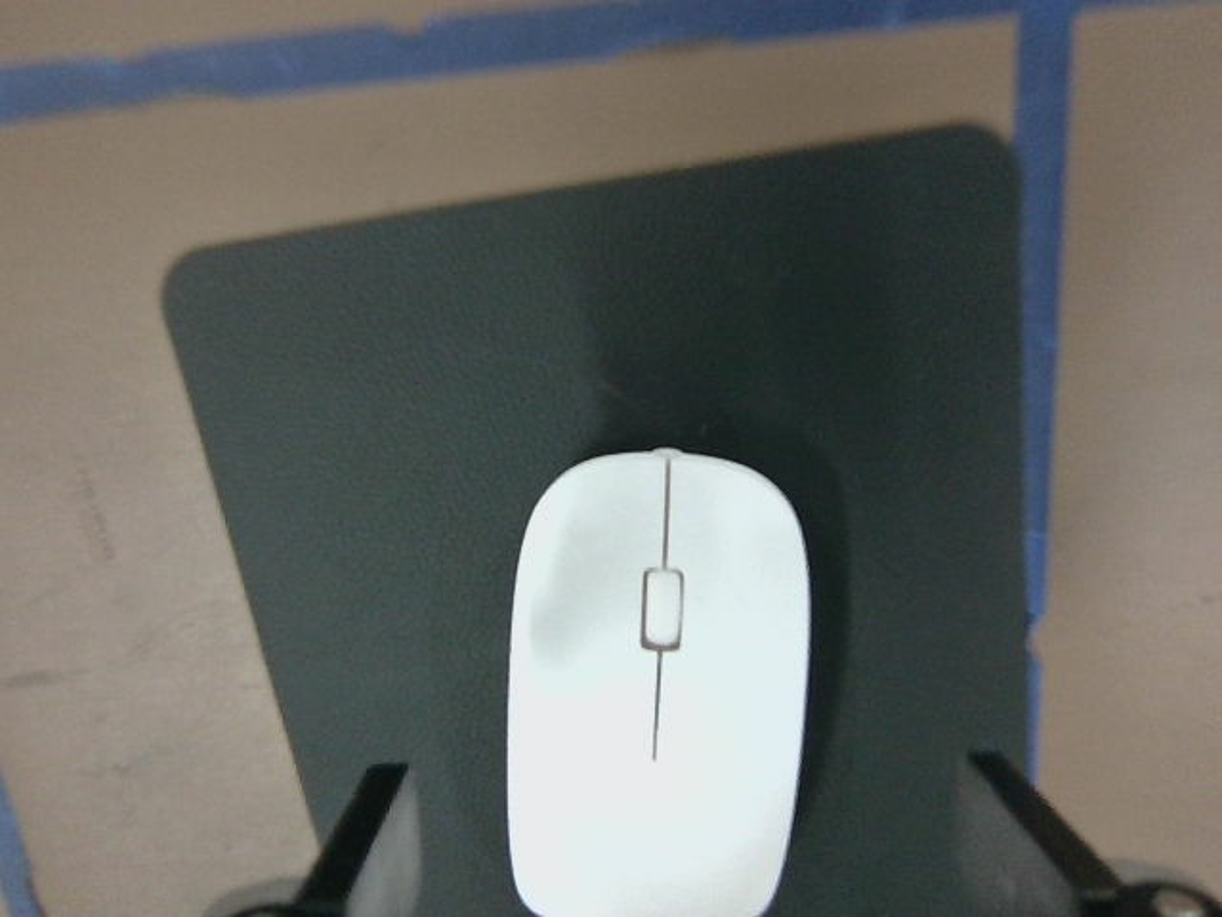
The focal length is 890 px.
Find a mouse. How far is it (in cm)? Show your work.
Position in the image: (659, 631)
Endpoints: (508, 680), (806, 688)
Apparent size = √((806 − 508)² + (688 − 680)²) = 298 px
Physical size ≈ 5.8 cm
Distance from the camera = focal length × physical size / apparent size = 890 × 5.8 / 298 = 17.3 cm
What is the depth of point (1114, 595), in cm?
18.5
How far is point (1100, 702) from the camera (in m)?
0.192
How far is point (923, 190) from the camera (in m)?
0.164
